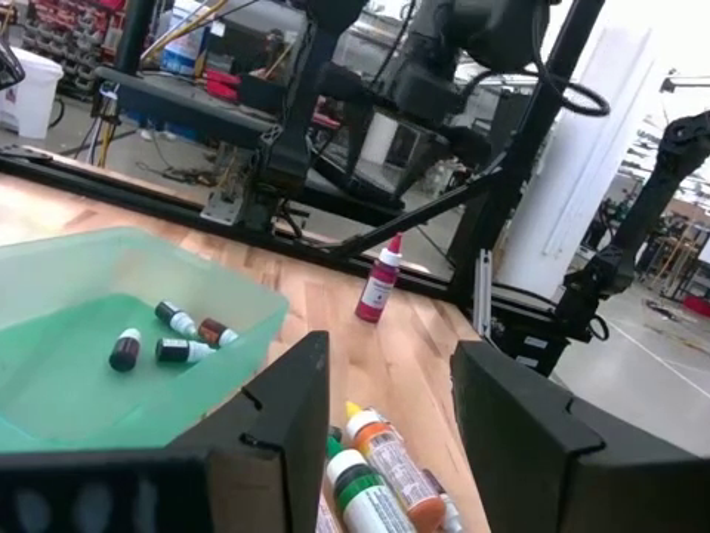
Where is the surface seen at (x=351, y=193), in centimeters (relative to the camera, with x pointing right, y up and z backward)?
(-0.6, 12.2, -80.3)

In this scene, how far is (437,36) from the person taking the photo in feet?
1.49

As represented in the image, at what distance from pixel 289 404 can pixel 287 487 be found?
0.040ft

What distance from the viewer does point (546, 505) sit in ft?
0.22

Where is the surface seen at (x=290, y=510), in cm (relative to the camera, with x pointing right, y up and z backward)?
(-0.9, -3.3, -6.4)

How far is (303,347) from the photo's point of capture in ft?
0.31

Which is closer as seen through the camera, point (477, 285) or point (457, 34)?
point (457, 34)

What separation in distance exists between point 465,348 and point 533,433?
28 millimetres

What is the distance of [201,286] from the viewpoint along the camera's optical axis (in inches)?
16.95

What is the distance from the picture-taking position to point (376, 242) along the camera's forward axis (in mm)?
710

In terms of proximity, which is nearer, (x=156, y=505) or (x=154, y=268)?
(x=156, y=505)

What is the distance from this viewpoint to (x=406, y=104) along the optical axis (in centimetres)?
48.8

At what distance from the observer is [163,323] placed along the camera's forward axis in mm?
407

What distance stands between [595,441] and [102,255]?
42.5 centimetres

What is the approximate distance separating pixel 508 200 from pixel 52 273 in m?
0.61

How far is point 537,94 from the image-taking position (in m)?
0.69

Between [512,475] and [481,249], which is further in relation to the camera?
[481,249]
